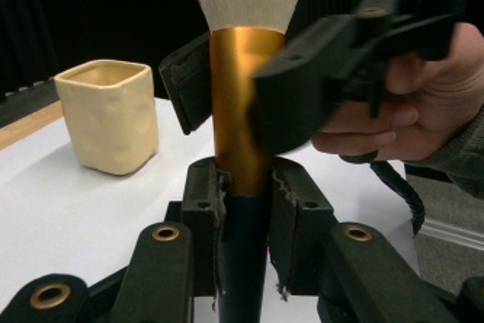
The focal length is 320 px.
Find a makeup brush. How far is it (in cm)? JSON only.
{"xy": [249, 22], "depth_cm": 8.2}
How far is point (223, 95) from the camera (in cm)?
8.4
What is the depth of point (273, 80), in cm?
7.0
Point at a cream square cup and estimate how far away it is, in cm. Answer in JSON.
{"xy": [105, 88], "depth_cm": 30.5}
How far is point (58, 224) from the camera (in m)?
0.308
